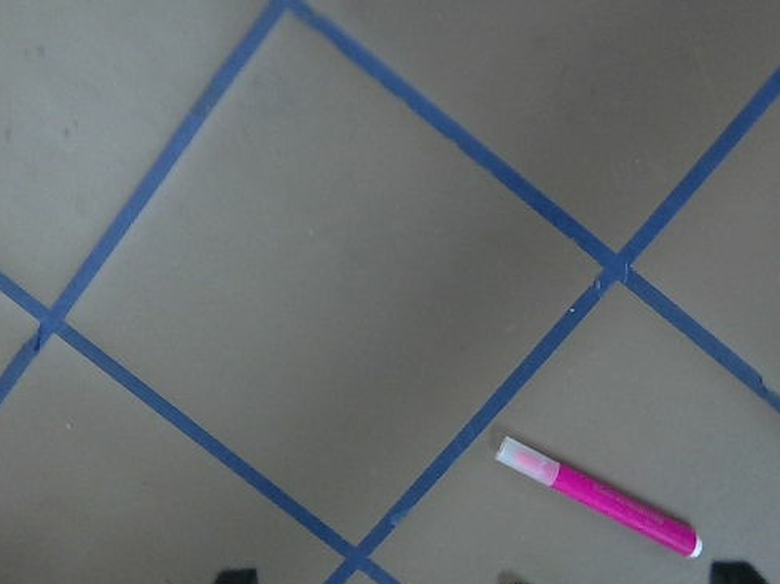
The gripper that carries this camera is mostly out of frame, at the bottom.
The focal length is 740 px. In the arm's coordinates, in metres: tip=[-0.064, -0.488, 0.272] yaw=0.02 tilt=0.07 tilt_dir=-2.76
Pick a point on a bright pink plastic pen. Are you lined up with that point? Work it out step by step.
Bright pink plastic pen: at (678, 537)
Going straight down, the gripper lands at: (478, 349)
Error right in the image ≈ 0.116 m
Error up in the image ≈ -0.112 m
Image right, in the arm's axes = (cos(yaw), sin(yaw)) = (cos(0.02), sin(0.02)) = (1.000, 0.020)
Image up, in the arm's axes = (-sin(yaw), cos(yaw)) = (-0.020, 1.000)
Move = error right * image right + error up * image up = 0.116 * (1.000, 0.020) + (-0.112) * (-0.020, 1.000) = (0.118, -0.110) m
Goal = tip + move = (-0.064, -0.488) + (0.118, -0.110) = (0.054, -0.598) m
Distance to move = sqrt(0.118^2 + (-0.110)^2) = 0.161 m
Lined up (within 0.02 m)? 0.161 >= 0.02, so no
